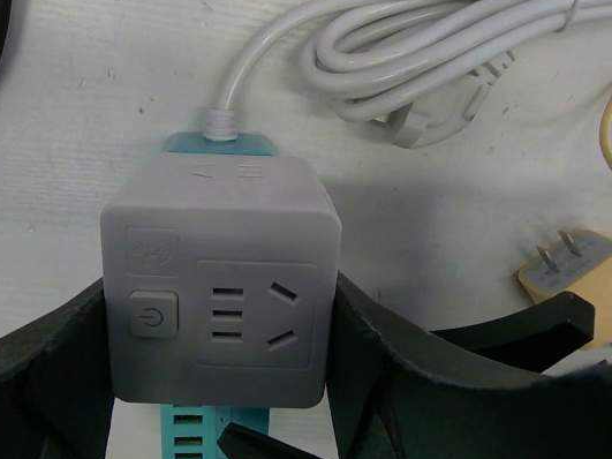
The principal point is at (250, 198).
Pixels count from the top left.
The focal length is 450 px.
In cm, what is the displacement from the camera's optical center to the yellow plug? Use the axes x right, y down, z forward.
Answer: 15.6, 3.2, 21.4
